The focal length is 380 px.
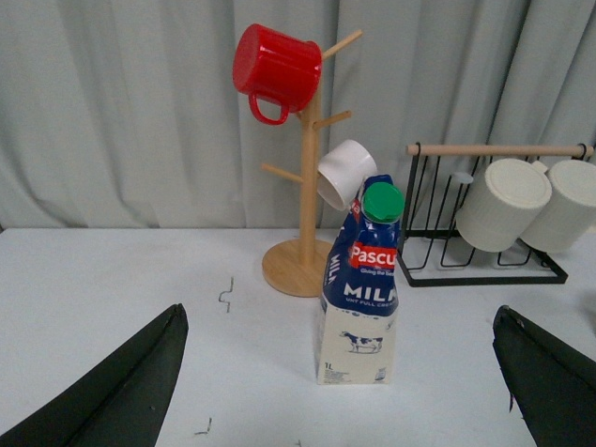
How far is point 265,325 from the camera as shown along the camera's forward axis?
0.449 m

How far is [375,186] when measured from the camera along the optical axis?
290 millimetres

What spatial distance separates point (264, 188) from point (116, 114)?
0.228m

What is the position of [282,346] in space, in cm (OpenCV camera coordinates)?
(-1.7, 13.9, 42.1)

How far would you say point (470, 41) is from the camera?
47.8 centimetres

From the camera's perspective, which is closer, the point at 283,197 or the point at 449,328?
the point at 449,328

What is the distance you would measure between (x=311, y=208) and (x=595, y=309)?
0.395 m

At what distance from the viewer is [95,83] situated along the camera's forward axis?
1.597 ft

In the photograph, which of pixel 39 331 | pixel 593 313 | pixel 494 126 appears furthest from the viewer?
pixel 494 126

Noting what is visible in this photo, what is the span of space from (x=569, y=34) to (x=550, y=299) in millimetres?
336

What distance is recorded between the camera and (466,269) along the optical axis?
54.3 centimetres

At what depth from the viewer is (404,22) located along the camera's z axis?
1.488 feet

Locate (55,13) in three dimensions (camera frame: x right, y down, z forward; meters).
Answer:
(-0.281, -0.244, 0.436)

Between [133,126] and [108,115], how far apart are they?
3.8cm

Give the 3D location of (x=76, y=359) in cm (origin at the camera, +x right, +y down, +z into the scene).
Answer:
(-24.0, 14.7, 40.1)

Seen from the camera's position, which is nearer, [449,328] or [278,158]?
[449,328]

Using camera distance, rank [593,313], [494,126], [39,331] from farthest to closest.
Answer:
[494,126] → [593,313] → [39,331]

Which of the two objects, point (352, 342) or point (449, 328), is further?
point (449, 328)

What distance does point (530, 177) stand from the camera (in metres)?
0.441

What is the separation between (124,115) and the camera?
0.513m

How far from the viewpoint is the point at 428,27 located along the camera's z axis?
1.547ft

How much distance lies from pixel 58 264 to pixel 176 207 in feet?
0.616

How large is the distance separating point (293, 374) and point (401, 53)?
0.405m
